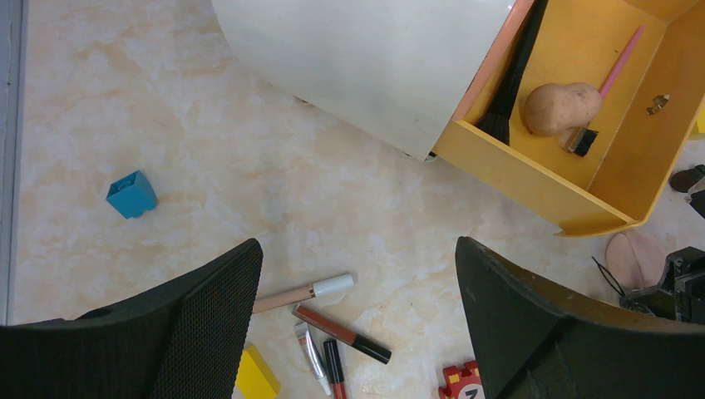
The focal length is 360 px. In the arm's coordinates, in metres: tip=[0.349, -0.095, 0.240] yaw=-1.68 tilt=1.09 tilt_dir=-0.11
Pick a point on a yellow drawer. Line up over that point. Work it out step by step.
Yellow drawer: pixel (574, 203)
Going straight down, the gripper lands at: (354, 265)
Error right in the picture ~ 0.133 m
Error up in the picture ~ 0.033 m
Picture right, in the arm's axes = (cos(yaw), sin(yaw)) = (cos(-1.68), sin(-1.68)) = (-0.109, -0.994)
Picture up, in the arm's axes = (-sin(yaw), cos(yaw)) = (0.994, -0.109)
Move = error right * picture right + error up * picture up = 0.133 * (-0.109, -0.994) + 0.033 * (0.994, -0.109) = (0.018, -0.136) m
Goal = tip + move = (0.349, -0.095) + (0.018, -0.136) = (0.367, -0.231) m
Distance to move = sqrt(0.018**2 + (-0.136)**2) = 0.137 m
Lined up to begin with (within 0.02 m)? 0.137 >= 0.02, so no
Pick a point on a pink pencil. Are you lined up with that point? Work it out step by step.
Pink pencil: pixel (618, 66)
Going straight down, the gripper lands at: (354, 265)
Error right in the picture ~ 0.214 m
Error up in the picture ~ 0.157 m
Picture right, in the arm's axes = (cos(yaw), sin(yaw)) = (cos(-1.68), sin(-1.68)) = (-0.109, -0.994)
Picture up, in the arm's axes = (-sin(yaw), cos(yaw)) = (0.994, -0.109)
Move = error right * picture right + error up * picture up = 0.214 * (-0.109, -0.994) + 0.157 * (0.994, -0.109) = (0.133, -0.230) m
Goal = tip + move = (0.349, -0.095) + (0.133, -0.230) = (0.482, -0.325) m
Distance to move = sqrt(0.133**2 + (-0.230)**2) = 0.266 m
Lined up (within 0.02 m)? 0.266 >= 0.02, so no
